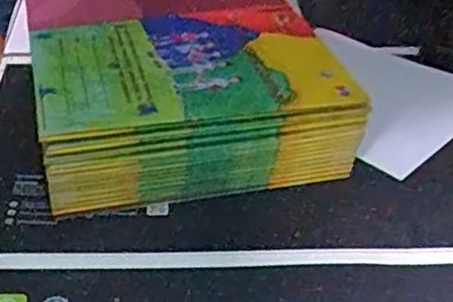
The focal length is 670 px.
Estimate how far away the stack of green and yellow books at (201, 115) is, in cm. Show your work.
Endpoints: (37, 139), (369, 100)
Physical span: about 27.8 cm
Span in pixels = sqrt((369 - 37)^2 + (139 - 100)^2) = 334 px
Depth = focal length * physical span / span in pixels = 670 * 27.8 / 334 = 55.8 cm
